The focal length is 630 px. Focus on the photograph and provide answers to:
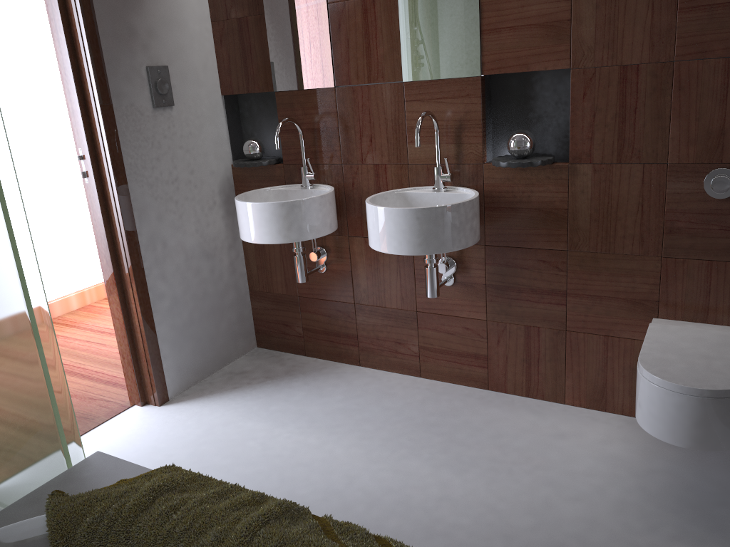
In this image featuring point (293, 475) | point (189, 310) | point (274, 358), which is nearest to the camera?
point (293, 475)

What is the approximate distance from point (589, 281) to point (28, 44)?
135 inches

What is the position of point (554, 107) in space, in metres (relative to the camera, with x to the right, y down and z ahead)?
(0.69, -0.61, 2.30)

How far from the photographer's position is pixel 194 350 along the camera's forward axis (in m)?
2.91

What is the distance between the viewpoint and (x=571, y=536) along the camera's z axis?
181 cm

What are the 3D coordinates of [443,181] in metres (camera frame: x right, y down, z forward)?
(0.30, -0.35, 2.42)

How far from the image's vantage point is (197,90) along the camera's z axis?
9.17 ft

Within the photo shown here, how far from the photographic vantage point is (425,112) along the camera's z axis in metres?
2.27

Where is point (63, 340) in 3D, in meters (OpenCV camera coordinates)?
(-1.72, 0.38, 3.61)

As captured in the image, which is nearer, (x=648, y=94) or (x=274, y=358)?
(x=648, y=94)

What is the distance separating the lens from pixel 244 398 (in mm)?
2773

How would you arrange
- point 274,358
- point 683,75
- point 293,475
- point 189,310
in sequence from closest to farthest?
point 683,75, point 293,475, point 189,310, point 274,358

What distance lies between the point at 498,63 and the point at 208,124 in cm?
134

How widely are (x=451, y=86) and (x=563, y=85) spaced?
1.31 ft

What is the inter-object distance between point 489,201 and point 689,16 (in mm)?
870

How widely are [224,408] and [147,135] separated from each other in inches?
46.5

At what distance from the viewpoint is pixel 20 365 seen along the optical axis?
1.42 meters

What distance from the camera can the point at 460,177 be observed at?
244 centimetres

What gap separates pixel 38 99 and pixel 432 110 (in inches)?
105

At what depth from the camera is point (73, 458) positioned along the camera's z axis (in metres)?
1.56

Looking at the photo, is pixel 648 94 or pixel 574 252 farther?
pixel 574 252

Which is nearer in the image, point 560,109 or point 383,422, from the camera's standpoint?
point 560,109

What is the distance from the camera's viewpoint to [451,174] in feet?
7.90
